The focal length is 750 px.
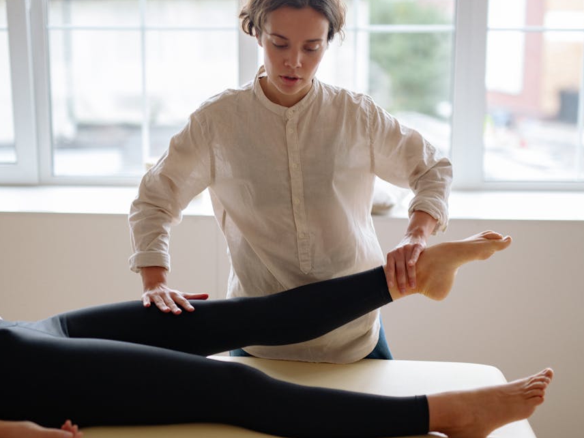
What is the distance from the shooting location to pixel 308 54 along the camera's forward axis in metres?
1.66

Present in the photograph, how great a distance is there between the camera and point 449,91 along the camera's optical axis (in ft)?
9.46

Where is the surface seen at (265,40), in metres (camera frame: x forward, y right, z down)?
(1.67, -0.06, -0.40)

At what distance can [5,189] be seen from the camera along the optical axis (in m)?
2.95

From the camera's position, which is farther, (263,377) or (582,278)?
(582,278)

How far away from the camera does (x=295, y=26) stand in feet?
5.34

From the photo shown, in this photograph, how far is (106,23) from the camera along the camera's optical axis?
295 cm

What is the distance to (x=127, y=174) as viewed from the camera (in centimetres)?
303

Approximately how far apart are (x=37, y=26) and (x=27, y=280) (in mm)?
1007

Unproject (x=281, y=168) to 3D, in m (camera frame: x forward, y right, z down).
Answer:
(1.73, -0.02, -0.12)

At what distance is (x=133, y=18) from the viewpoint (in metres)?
2.94

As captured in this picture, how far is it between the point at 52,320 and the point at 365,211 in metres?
0.80

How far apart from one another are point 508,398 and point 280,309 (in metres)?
0.53

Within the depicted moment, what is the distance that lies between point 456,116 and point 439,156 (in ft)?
3.48

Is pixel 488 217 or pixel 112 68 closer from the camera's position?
pixel 488 217

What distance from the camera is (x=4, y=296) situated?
263cm

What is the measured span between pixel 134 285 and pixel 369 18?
1.33m

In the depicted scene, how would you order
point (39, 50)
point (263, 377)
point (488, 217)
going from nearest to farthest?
point (263, 377) < point (488, 217) < point (39, 50)

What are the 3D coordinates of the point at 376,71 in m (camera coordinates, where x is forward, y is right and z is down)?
(2.90, 0.33, -0.57)

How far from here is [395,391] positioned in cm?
173

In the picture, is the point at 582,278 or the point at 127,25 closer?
the point at 582,278

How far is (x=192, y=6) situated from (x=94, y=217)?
0.95 metres

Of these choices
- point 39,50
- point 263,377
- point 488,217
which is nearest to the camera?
point 263,377
